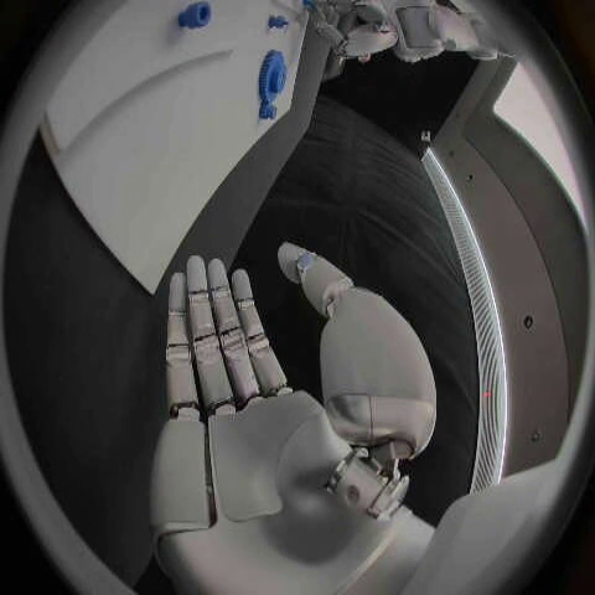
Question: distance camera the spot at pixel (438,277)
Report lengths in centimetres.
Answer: It's roughly 90.6 cm from the lens.

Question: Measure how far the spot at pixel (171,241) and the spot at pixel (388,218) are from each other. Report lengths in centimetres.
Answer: 123.4 cm

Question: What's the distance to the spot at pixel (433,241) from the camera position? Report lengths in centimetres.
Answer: 104.0 cm.

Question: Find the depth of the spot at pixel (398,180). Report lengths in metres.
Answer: I'd estimate 1.268 m.

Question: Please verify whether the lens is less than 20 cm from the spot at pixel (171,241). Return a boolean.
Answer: True

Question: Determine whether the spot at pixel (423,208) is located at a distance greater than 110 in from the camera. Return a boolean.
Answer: False

